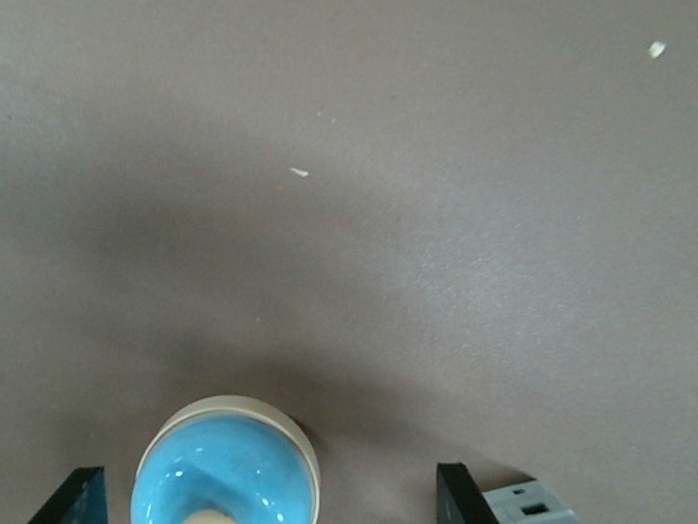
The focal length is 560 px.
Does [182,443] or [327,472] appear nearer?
[182,443]

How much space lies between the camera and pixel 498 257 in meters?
0.198

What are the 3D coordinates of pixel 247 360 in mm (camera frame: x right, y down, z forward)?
(-36, 35, 195)

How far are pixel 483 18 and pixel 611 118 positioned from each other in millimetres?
55

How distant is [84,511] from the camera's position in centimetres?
12.9

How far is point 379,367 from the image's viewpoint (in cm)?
19.7

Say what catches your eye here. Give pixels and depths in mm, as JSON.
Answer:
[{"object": "white-grey breaker", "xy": [539, 523], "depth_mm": 171}]

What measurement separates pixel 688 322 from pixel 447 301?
0.276 feet

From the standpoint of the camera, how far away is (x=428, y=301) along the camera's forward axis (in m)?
0.197

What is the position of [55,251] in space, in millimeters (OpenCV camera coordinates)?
(-103, -4, 190)

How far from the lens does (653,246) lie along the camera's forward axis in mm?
200

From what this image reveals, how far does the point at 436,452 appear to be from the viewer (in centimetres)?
19.9

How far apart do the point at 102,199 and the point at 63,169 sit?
0.017 metres

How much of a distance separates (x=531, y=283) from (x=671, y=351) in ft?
0.179

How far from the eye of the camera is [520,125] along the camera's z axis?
0.197m

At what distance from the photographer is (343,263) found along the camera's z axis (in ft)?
0.641
